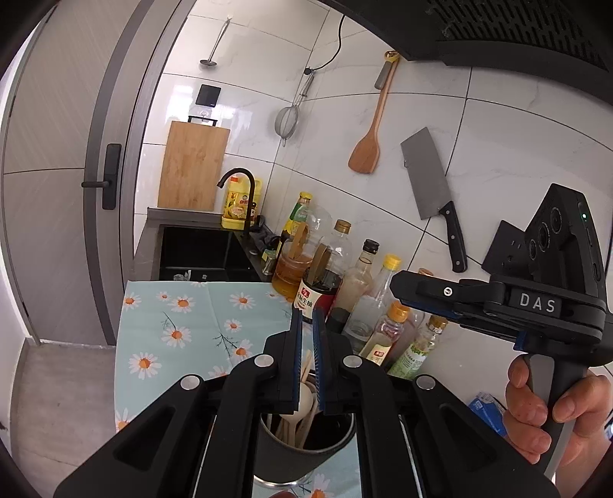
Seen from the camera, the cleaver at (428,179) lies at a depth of 39.5 cm.
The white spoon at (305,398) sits 21.8 cm from the camera.
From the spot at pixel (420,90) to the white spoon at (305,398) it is 61.6 cm.
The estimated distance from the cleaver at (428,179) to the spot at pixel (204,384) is 46.3 cm.
